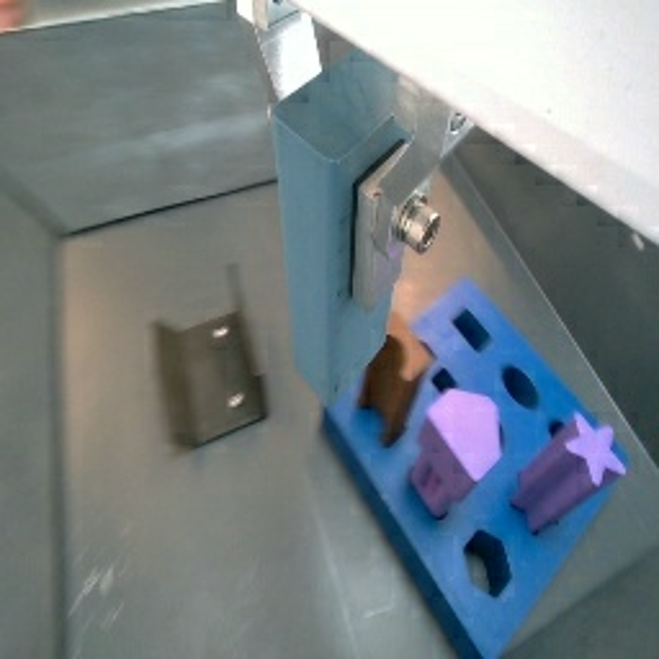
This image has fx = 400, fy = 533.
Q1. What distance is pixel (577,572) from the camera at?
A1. 16.0 inches

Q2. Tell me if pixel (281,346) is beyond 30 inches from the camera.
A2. Nope

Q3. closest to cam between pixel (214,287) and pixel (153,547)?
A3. Pixel (153,547)

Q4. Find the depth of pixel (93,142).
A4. 22.5 inches

